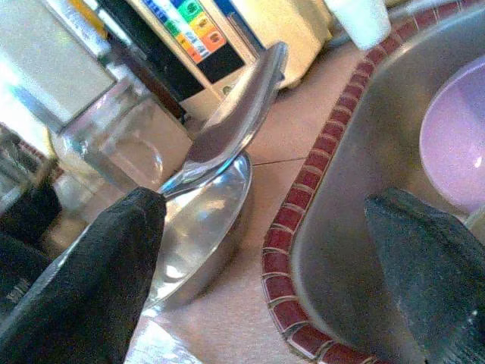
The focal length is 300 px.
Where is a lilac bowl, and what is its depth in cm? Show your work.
Position in the image: (452, 138)
Endpoints: (452, 76), (452, 203)
Size in pixels = 203 - 76 = 127 px
Actual size ≈ 12.0 cm
Distance from the camera = focal length · actual size / size in pixels = 300 · 12.0 / 127 = 28.3 cm
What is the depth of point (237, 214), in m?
0.218
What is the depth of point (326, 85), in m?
0.338
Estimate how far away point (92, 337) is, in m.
0.059
